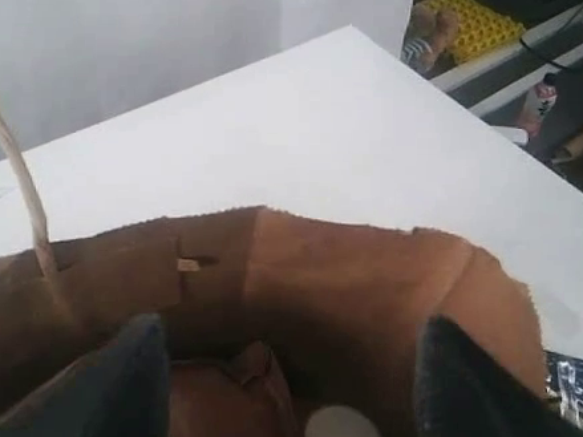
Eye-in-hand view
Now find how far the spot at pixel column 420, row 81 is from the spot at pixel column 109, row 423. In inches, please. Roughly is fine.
My estimate is 27 inches.
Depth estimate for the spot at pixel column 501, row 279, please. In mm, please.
I'd say 217 millimeters.
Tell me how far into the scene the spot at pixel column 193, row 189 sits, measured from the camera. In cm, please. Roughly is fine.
59 centimeters, roughly.
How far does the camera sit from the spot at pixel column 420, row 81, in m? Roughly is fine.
0.74 meters or so.
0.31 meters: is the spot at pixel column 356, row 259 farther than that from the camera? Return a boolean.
false
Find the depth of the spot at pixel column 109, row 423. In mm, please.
85 millimeters from the camera.
